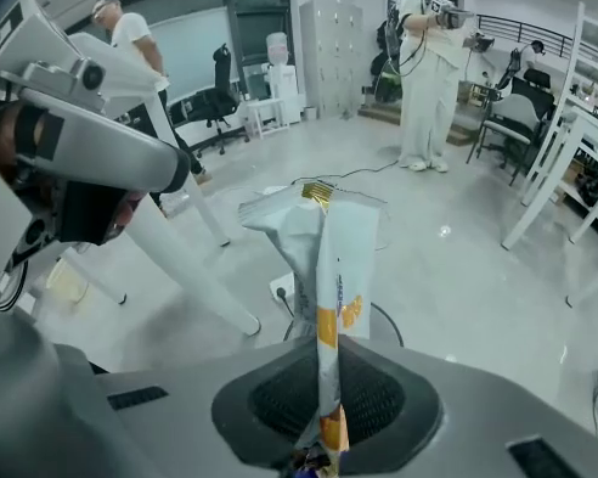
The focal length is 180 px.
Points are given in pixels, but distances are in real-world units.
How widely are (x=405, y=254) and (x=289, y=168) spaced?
1.116 metres

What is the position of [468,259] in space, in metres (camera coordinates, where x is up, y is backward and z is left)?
(-0.091, -0.630, -0.771)

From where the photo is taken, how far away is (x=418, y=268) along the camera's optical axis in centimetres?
66.3

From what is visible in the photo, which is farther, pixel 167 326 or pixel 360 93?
pixel 360 93

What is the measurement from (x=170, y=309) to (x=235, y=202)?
74.9 centimetres

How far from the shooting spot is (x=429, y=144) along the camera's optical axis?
106.8 centimetres

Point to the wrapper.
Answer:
(332,277)

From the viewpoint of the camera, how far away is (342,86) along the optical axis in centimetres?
245.1

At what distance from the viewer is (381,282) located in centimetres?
65.7

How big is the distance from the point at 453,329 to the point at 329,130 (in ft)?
7.776

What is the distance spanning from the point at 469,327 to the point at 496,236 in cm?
63.0

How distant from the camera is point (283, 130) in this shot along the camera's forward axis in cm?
235.5

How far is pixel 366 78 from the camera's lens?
281.7 cm

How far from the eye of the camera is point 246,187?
1.338 meters

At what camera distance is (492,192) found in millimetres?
928

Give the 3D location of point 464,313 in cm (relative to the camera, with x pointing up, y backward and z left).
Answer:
(-27.8, -48.8, -60.7)

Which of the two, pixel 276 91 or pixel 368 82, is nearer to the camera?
pixel 276 91
